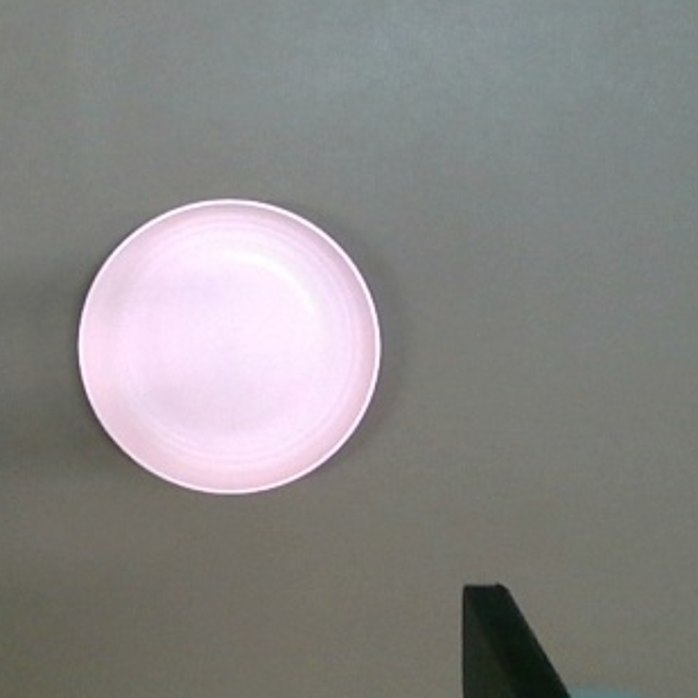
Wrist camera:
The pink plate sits 58.4cm from the camera.
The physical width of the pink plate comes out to 19.8cm.
